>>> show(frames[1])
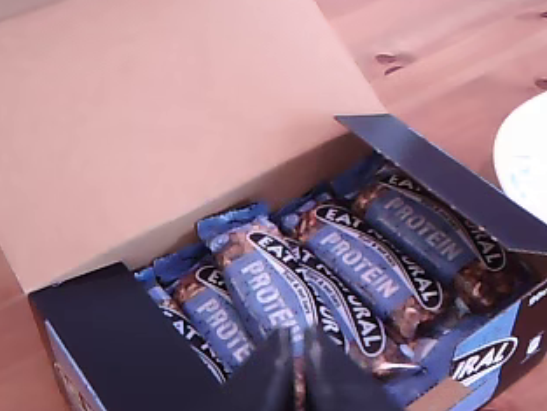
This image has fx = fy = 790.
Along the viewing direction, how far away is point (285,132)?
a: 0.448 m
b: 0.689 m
a
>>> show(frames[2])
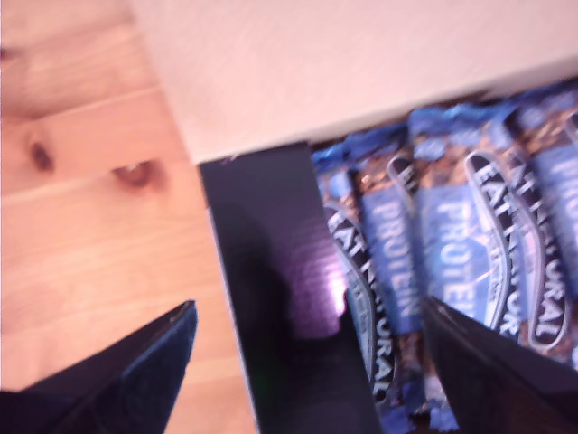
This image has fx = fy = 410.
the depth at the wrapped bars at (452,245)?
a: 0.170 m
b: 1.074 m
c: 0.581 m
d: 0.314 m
a
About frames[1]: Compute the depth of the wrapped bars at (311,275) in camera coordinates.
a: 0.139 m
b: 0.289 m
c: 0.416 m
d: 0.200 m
c
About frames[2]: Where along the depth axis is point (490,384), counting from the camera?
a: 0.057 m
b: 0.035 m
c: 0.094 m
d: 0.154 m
c
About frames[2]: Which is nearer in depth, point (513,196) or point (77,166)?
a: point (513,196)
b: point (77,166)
a
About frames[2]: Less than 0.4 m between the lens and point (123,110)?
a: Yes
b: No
a
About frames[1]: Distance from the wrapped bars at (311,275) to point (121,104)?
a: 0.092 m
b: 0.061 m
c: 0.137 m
c
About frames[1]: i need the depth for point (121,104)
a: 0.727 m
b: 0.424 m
b
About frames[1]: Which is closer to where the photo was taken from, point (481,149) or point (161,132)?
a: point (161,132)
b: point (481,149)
a
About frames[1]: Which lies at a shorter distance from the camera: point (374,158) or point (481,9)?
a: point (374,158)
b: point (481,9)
a
